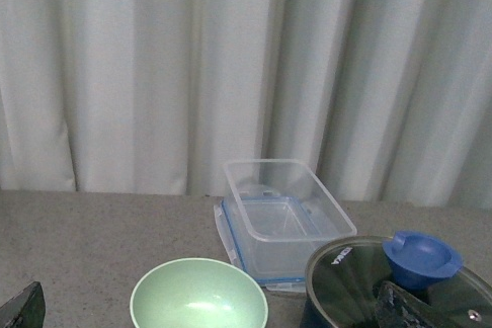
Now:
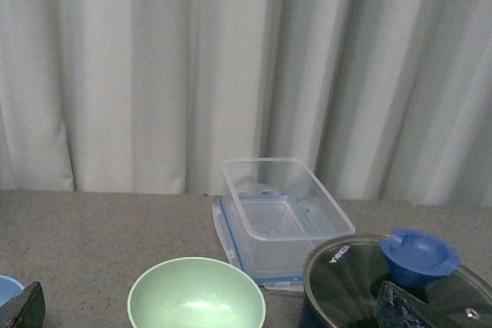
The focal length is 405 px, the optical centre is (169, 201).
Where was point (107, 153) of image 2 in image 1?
[109, 153]
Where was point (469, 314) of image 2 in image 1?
[471, 316]
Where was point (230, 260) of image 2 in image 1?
[232, 261]
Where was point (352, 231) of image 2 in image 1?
[354, 232]
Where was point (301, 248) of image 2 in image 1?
[303, 249]
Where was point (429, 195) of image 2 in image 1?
[430, 197]
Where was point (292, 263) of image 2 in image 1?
[293, 264]
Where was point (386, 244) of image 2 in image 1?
[388, 246]
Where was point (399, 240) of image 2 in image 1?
[401, 242]
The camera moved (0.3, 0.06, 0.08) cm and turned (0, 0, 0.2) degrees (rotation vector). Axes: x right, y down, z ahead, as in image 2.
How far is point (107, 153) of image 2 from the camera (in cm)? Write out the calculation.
In image 1: (109, 153)
Lens distortion: small
Without the rotation = (109, 153) rotated by (0, 0, -0.2) degrees = (109, 153)
Shift in x = 109 - 107 = 2 px, too small to triangulate
Depth by eye: about 66.9 cm
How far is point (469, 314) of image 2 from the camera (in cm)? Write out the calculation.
In image 1: (471, 316)
Lens distortion: small
Without the rotation = (471, 316) rotated by (0, 0, -0.2) degrees = (471, 315)
Shift in x = 471 - 469 = 2 px, too small to triangulate
Depth by eye: about 33.3 cm
